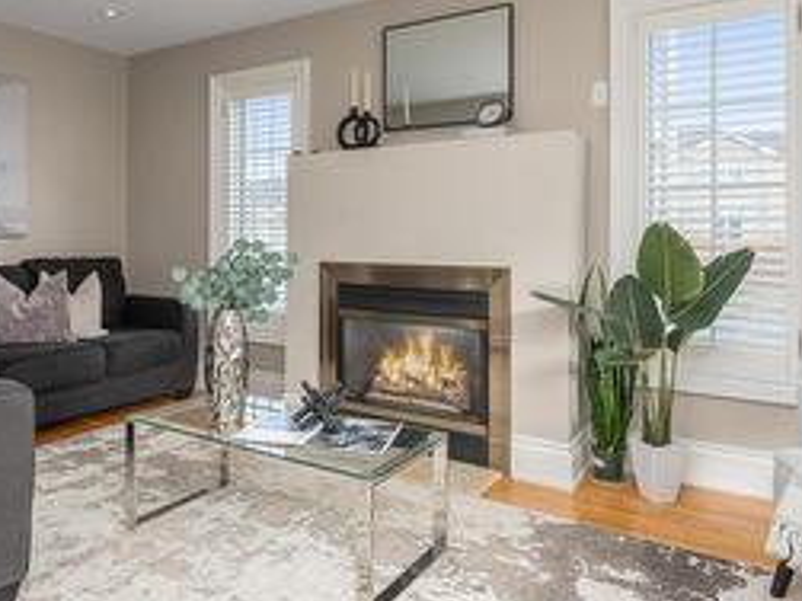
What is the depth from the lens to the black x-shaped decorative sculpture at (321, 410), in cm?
243.9
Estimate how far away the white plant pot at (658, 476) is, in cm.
288.1
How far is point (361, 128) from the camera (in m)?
3.95
